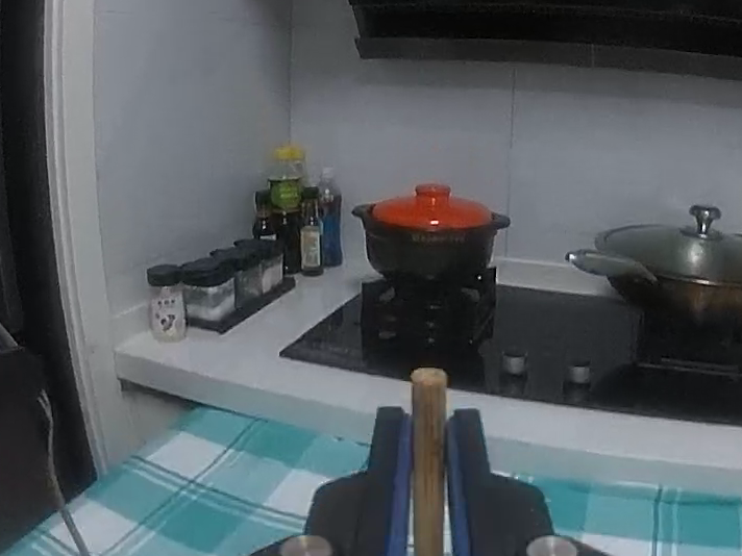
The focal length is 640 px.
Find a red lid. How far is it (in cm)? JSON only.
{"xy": [431, 209], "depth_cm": 98.1}
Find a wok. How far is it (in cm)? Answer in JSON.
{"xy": [703, 275], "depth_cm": 78.7}
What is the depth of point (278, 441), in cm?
77.4
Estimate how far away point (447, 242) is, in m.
0.947
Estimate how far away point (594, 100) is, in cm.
114.7
